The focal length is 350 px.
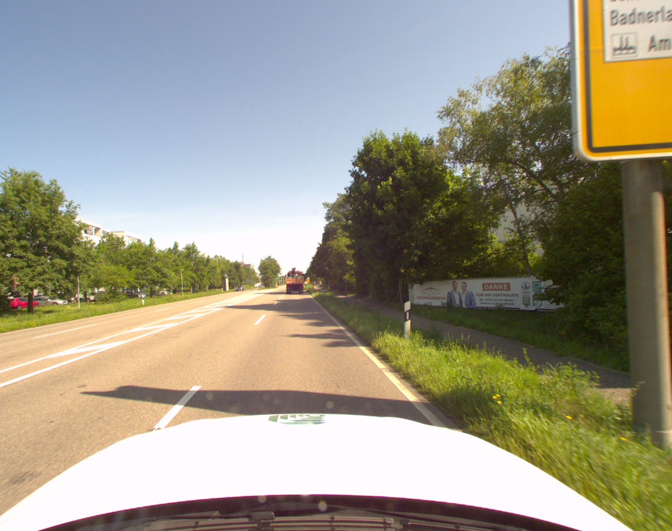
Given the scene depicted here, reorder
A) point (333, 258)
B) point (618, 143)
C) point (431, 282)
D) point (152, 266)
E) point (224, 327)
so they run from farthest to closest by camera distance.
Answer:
point (152, 266) > point (333, 258) > point (431, 282) > point (224, 327) > point (618, 143)

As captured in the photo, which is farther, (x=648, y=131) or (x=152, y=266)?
(x=152, y=266)

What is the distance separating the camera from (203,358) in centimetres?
679

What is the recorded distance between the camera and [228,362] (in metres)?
6.38

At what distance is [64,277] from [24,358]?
81.3ft

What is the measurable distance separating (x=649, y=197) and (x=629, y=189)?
70cm

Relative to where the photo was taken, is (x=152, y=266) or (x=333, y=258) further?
(x=152, y=266)

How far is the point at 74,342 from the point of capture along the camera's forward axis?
9114 millimetres

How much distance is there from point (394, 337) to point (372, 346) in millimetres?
895

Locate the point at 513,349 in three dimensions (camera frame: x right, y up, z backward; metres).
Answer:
(3.84, -1.85, -8.27)

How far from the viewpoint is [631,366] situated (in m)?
6.55

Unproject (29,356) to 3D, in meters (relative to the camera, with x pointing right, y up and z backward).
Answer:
(-7.06, -2.05, -7.12)

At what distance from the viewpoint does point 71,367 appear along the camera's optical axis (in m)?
6.04

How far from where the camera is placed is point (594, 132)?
314cm

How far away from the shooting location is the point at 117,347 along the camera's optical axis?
8006 millimetres

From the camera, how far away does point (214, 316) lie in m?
16.1

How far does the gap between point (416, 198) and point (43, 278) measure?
26823 mm

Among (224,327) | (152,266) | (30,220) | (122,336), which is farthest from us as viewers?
(152,266)

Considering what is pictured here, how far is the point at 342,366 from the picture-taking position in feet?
20.9

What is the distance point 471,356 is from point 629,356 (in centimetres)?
274

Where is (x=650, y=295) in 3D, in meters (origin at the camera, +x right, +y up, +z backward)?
(5.47, -0.55, -6.99)

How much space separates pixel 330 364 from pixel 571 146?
15.4 feet
